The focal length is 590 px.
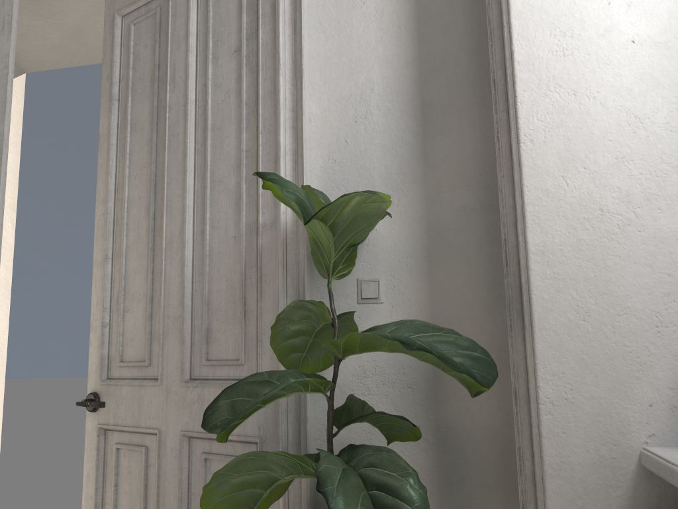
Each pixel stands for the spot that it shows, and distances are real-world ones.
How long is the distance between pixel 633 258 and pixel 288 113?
1145 millimetres

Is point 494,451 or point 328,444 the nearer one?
point 328,444

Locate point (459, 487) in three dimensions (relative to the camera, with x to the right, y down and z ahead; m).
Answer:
(0.34, 0.65, 1.67)

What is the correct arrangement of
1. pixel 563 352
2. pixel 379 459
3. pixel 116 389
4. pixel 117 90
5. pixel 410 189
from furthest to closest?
pixel 117 90 > pixel 116 389 > pixel 410 189 > pixel 563 352 > pixel 379 459

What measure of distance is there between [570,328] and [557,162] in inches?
15.4

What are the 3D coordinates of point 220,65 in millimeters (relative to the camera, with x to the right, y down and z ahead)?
(-446, -725, 2202)

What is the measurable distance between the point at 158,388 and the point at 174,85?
3.82 ft

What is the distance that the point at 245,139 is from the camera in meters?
2.07

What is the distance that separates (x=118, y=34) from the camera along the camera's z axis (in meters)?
2.60

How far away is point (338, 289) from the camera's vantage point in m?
1.83

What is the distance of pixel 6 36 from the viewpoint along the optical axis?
226cm

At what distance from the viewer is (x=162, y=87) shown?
94.0 inches

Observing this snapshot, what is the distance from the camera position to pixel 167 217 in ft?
7.35

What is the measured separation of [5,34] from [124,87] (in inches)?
18.4

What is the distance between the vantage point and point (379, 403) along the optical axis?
5.73 ft

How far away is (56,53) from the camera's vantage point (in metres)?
3.24

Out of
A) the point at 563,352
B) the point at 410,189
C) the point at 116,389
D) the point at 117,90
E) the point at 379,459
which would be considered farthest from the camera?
the point at 117,90

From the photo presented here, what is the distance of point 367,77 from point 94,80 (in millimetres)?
41120

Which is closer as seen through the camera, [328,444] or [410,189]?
[328,444]

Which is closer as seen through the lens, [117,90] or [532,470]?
[532,470]

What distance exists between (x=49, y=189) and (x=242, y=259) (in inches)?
1685

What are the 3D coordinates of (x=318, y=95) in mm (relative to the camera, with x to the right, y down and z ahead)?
(-67, -540, 1939)

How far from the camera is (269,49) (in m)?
2.03
